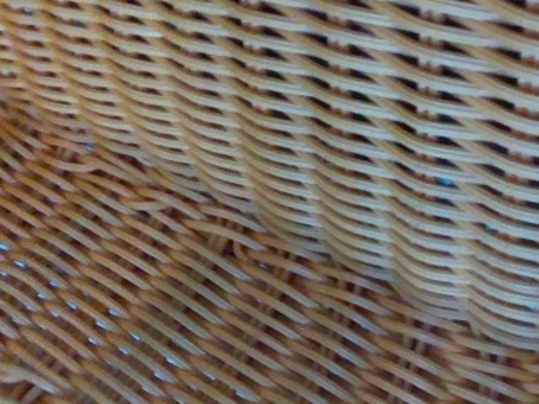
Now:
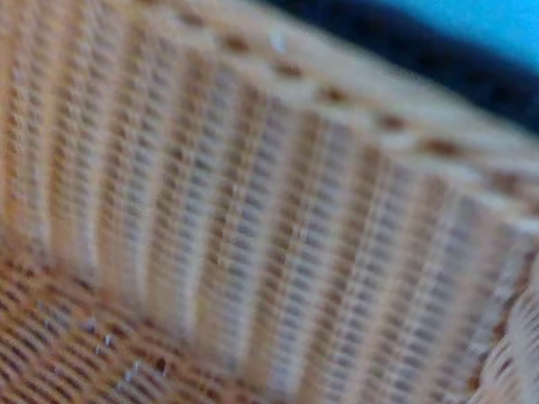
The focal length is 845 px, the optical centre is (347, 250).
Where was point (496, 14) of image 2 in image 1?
out of view
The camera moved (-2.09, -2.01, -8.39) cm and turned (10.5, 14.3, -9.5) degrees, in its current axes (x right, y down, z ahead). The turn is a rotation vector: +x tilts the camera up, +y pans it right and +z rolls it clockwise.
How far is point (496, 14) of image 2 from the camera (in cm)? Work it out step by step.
Match in image 1: out of view, so can't triangulate
Depth by eye ≈ 29.7 cm
